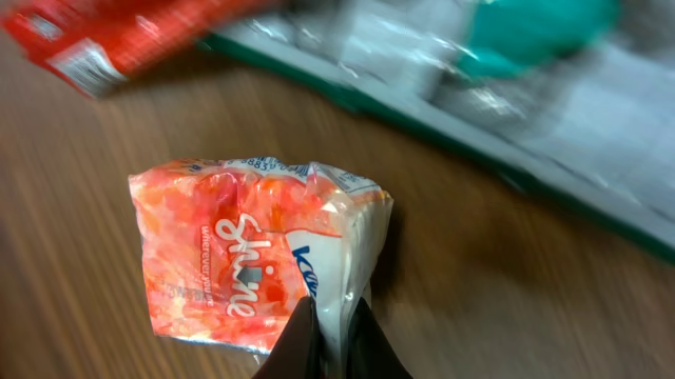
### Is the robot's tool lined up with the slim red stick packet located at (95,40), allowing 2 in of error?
nope

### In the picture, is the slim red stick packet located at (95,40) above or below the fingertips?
above

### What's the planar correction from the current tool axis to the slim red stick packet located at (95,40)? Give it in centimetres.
left 7.2 cm, up 6.9 cm

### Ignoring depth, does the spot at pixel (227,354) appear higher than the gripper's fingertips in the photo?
nope

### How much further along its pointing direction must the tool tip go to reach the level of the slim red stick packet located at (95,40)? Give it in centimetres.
about 3.8 cm

